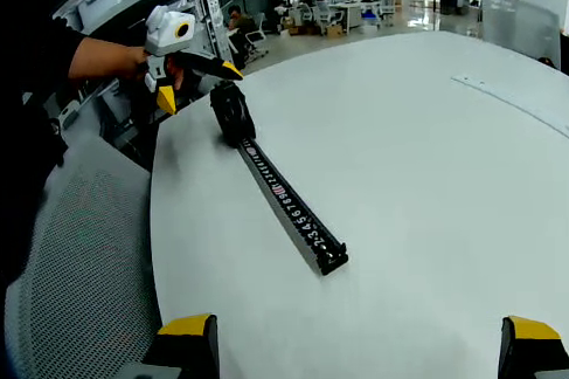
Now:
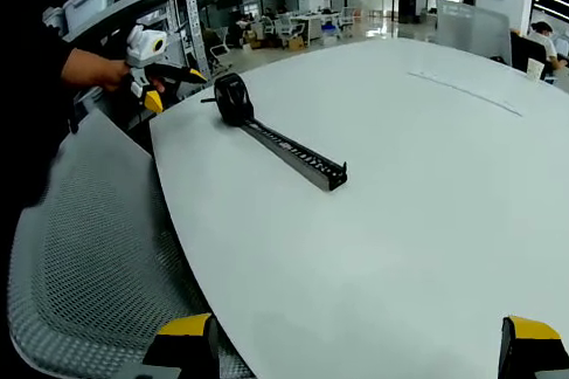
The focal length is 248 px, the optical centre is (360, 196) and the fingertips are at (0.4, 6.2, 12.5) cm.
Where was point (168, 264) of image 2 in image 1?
[147, 311]
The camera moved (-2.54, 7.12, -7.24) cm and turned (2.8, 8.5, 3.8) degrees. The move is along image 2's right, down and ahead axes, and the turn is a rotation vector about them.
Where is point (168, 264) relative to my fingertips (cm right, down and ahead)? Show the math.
Same point in image 1: (147, 311)
Lens distortion: too large to triangulate
Depth ≈ 19.8 cm
Right of the camera ≈ -20.5 cm
Down from the camera ≈ 7.3 cm
From the fingertips = (right, down, depth) − fingertips = (-20.5, 7.3, 19.8) − (0.4, 6.2, 12.5) = (-20.9, 1.1, 7.3) cm
Between the fingers? no
